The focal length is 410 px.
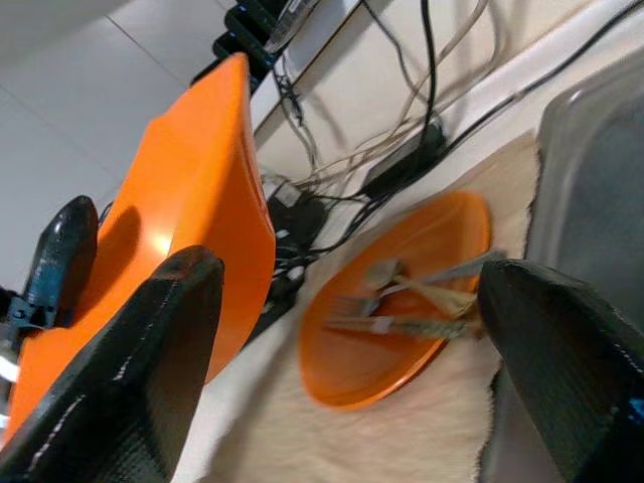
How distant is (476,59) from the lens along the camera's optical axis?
1.497 ft

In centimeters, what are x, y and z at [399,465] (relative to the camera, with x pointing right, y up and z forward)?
(4.7, -13.2, 23.2)

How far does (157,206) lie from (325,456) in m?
0.210

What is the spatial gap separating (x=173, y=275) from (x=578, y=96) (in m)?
0.395

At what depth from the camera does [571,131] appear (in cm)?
33.0

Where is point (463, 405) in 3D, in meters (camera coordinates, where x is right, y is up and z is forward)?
(0.081, -0.094, 0.224)

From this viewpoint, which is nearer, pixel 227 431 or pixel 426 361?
pixel 426 361

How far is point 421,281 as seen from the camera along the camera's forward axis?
0.324 m

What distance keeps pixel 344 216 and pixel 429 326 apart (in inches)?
15.72

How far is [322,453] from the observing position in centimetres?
29.7

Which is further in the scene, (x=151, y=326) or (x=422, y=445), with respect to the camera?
(x=422, y=445)

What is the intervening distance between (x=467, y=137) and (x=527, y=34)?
11.9cm

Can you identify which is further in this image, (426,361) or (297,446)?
(297,446)

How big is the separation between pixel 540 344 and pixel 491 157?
1.116 ft

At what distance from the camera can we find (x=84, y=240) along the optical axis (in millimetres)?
235

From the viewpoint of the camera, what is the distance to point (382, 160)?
1.970 ft

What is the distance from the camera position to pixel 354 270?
457 mm

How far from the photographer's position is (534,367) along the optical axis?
7.8 cm

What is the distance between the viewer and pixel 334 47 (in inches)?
20.71

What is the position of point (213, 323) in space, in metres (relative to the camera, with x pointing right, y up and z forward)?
(-0.024, -0.020, 0.093)

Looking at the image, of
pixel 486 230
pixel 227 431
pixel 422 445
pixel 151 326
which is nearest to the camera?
pixel 151 326

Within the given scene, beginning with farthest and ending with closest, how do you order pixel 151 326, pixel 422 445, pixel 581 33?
pixel 581 33, pixel 422 445, pixel 151 326

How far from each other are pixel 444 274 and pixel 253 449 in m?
0.248
